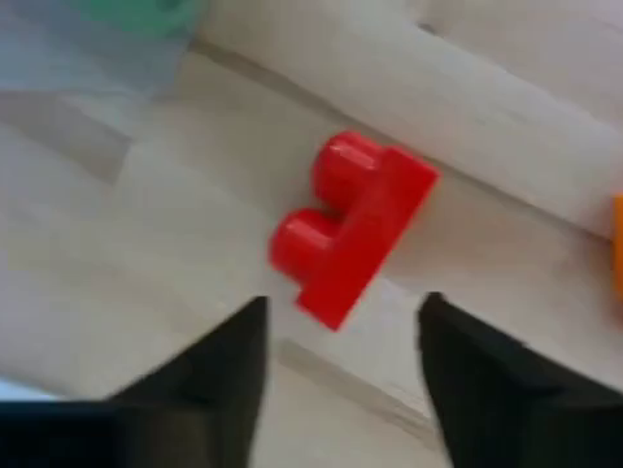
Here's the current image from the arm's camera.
| 3D dist the spot at pixel <78, 328> to the spot at pixel <567, 382> | 20.2 centimetres |
| the spot at pixel <367, 131>–the spot at pixel <99, 108> distance | 11.3 centimetres |
| the red two-stud block at <351, 228> camera distance | 12.8 centimetres |
